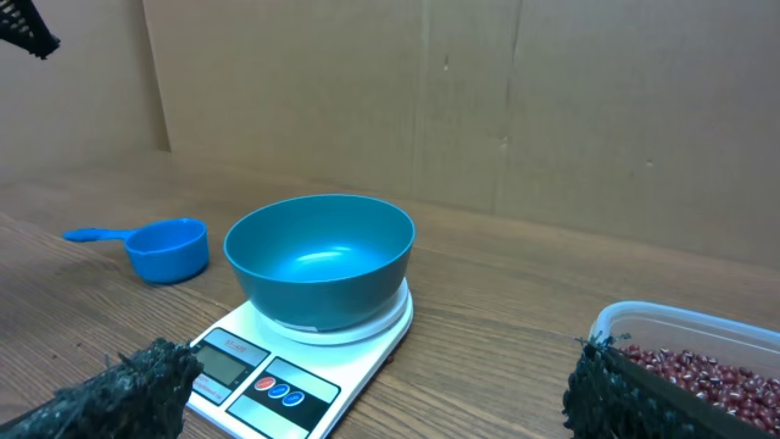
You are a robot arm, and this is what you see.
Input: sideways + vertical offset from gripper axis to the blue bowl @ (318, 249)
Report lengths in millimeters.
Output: 76mm left, 140mm down.
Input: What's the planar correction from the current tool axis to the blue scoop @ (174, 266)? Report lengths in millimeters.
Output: 242mm left, 164mm down.
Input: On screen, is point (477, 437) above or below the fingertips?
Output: Below.
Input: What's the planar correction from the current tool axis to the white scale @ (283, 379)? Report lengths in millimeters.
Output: 81mm left, 171mm down.
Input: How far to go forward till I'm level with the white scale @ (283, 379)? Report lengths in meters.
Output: 0.155m.
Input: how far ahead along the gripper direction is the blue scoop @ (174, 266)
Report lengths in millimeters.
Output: 309mm.
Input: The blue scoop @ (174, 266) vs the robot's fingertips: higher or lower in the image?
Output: Higher.
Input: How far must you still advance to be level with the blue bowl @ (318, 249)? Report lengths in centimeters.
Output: 30.7cm.
